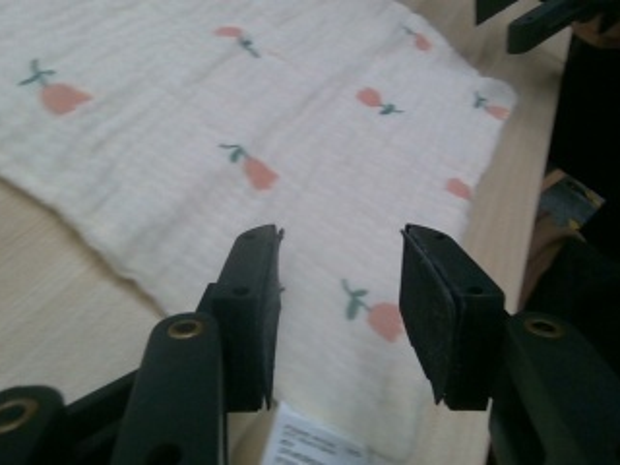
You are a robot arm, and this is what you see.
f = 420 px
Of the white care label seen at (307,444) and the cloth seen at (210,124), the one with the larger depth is the cloth.
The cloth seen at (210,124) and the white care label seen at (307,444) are 0.129 meters apart.
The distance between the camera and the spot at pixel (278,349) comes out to 0.137 meters.
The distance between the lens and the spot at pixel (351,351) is 0.147 meters.
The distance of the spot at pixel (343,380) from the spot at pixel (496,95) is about 0.256 meters.
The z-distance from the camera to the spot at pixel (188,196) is 0.155 meters.
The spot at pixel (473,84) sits 0.303 meters from the camera.
